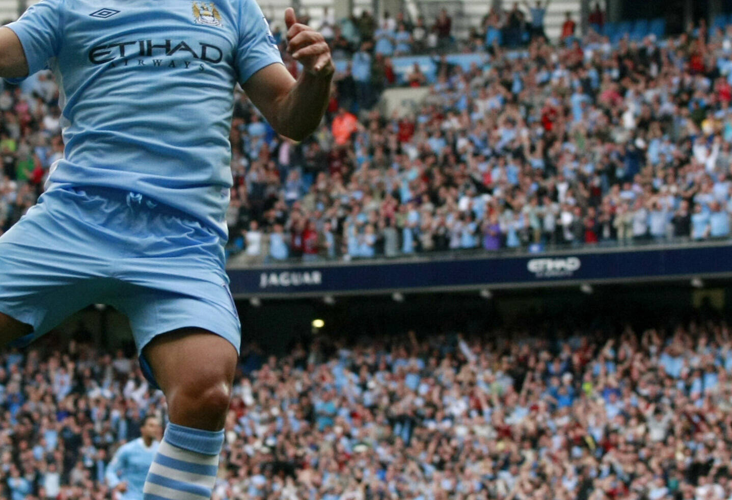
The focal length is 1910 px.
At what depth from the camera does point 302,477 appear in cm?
3578

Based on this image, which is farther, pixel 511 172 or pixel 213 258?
pixel 511 172

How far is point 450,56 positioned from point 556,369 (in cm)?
1042

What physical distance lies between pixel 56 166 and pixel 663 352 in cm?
2950

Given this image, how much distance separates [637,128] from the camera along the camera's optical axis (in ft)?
125

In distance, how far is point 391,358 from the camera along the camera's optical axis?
130ft

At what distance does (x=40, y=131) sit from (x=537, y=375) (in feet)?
47.3

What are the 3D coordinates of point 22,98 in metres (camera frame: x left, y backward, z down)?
(8.30, -45.79, -3.67)

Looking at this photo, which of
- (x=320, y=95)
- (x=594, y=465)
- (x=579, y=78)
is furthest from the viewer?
(x=579, y=78)

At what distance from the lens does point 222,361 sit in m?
6.71

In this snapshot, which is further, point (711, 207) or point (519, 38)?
point (519, 38)

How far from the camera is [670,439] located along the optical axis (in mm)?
33151

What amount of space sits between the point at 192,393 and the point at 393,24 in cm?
4019

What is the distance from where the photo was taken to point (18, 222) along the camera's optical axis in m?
6.81

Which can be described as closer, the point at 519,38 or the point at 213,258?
the point at 213,258

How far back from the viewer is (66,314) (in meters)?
6.97

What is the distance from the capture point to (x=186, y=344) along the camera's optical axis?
6728mm

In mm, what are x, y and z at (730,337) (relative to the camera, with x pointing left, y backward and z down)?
(-6647, -35574, 1600)

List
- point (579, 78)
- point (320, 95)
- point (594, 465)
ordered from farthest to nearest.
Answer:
1. point (579, 78)
2. point (594, 465)
3. point (320, 95)

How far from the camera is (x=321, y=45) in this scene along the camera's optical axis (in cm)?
654

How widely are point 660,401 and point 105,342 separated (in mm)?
14689

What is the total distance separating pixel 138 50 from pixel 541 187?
31.6 m

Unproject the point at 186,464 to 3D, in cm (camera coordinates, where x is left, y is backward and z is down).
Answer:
(64, -677, 76)
